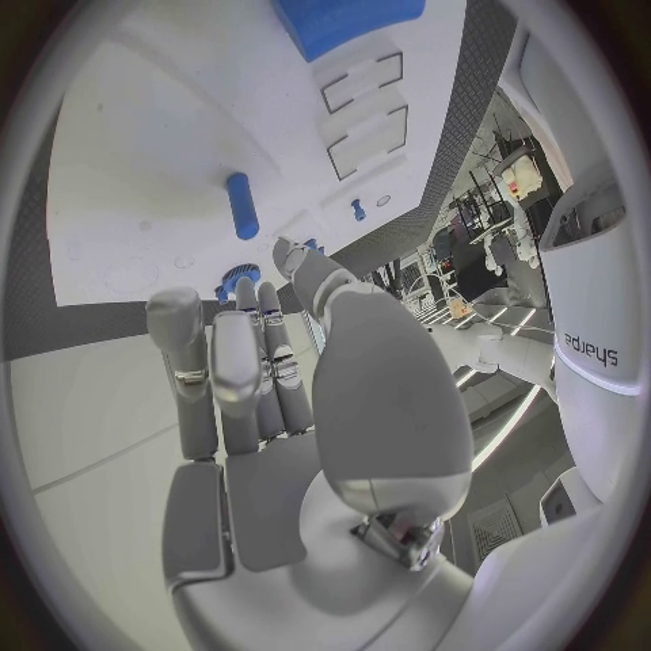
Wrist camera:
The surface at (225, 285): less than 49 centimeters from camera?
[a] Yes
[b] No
a
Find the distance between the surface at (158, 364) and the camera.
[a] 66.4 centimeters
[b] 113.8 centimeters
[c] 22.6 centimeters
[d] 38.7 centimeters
a
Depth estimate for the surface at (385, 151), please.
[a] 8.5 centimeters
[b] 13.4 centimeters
b
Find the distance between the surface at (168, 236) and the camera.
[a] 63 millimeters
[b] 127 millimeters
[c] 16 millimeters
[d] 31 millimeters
b
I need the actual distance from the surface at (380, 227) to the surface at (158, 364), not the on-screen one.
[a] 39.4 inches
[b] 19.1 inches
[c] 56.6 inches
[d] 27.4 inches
a
